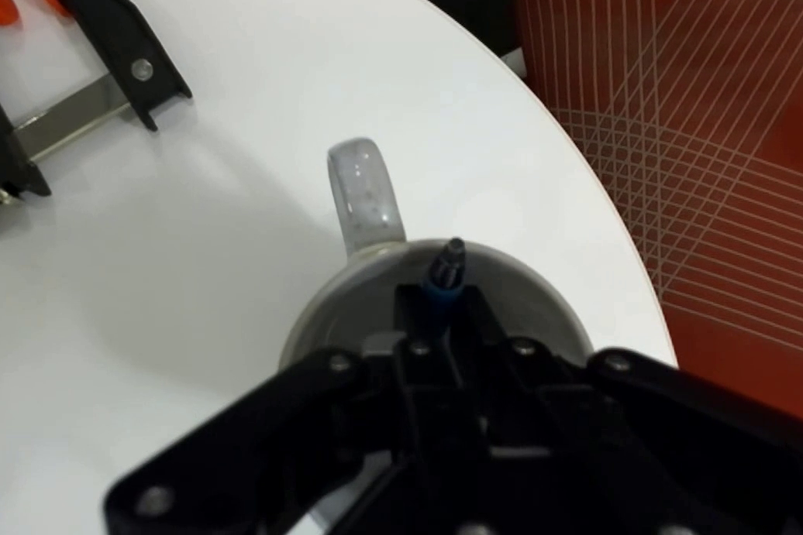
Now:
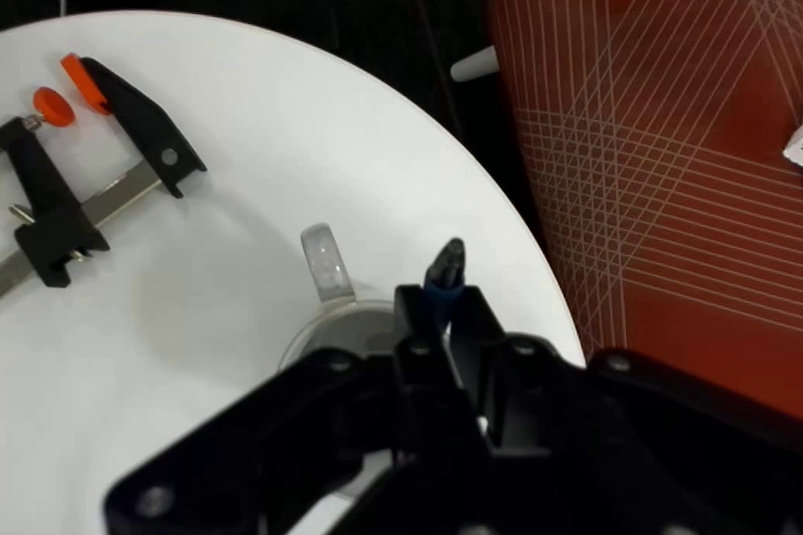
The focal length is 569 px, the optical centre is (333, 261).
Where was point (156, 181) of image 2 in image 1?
[123, 105]
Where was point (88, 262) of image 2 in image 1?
[19, 209]
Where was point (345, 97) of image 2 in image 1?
[379, 15]
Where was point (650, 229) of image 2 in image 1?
[696, 246]
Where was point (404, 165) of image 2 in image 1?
[451, 108]
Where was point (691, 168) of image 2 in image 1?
[743, 179]
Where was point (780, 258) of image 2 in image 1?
out of view
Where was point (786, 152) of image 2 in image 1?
out of view
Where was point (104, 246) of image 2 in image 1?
[42, 189]
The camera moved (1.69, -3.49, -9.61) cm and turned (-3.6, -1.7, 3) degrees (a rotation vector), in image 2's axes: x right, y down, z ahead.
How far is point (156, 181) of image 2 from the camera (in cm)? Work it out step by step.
Same point in image 1: (123, 105)
Lens distortion: small
With the camera's turn undone = (123, 105) rotated by (3.6, 1.7, -3) degrees = (129, 79)
Disparity in y = 79 - 181 = -102 px
Pixels from centre = 79 - 261 = -182 px
Depth = (focal length · move down - pixels from centre · move ahead) / disparity = (569 · (-3.49) - (-182) · (-9.61)) / (-102) = (-1985.81 - 1749.02) / (-102) = -3734.83 / (-102) = 36.6 cm
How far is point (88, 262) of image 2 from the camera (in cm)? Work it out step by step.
Same point in image 1: (19, 209)
Lens distortion: small
With the camera's turn undone = (19, 209) rotated by (3.6, 1.7, -3) degrees = (35, 190)
Disparity in y = 190 - 262 = -72 px
Pixels from centre = 190 - 261 = -71 px
Depth = (focal length · move down - pixels from centre · move ahead) / disparity = (569 · (-3.49) - (-71) · (-9.61)) / (-72) = (-1985.81 - 682.31) / (-72) = -2668.12 / (-72) = 37.1 cm
